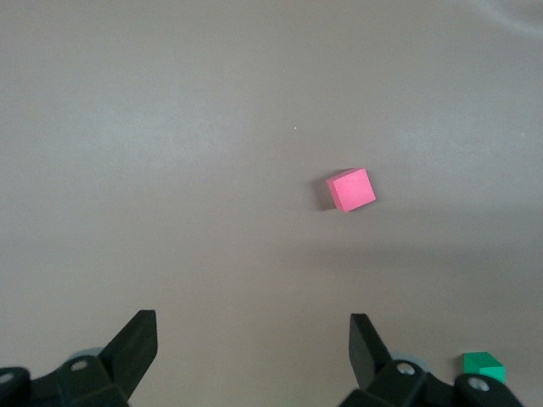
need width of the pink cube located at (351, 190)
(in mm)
67

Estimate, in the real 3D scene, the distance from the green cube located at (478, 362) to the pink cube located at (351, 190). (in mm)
439

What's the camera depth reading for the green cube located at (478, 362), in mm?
645

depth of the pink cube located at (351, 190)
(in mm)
566

